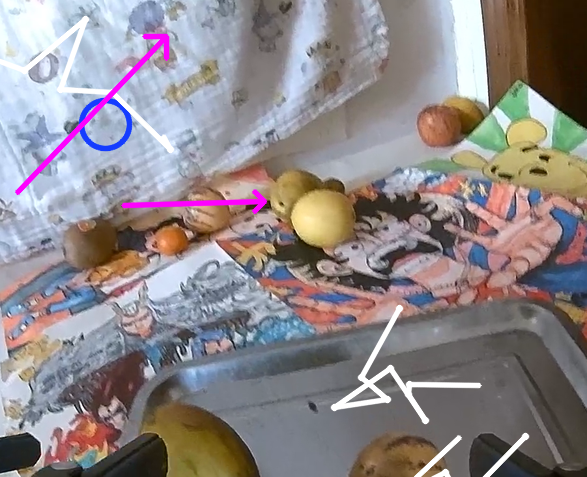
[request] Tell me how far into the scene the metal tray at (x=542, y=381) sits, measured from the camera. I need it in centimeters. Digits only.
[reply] 26.7
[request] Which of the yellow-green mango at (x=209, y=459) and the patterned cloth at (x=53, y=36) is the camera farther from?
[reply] patterned cloth
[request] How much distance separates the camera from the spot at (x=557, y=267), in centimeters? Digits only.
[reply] 36.1
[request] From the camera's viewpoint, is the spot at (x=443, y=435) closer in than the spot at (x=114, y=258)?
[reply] yep
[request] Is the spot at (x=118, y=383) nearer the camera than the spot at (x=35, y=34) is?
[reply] yep
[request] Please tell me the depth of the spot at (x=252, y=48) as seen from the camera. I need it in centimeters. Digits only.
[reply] 56.9
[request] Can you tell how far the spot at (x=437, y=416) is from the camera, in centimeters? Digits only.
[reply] 26.6
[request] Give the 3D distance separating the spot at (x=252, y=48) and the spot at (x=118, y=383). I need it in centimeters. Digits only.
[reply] 41.7
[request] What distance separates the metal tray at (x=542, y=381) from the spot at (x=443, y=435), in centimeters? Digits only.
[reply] 7.5
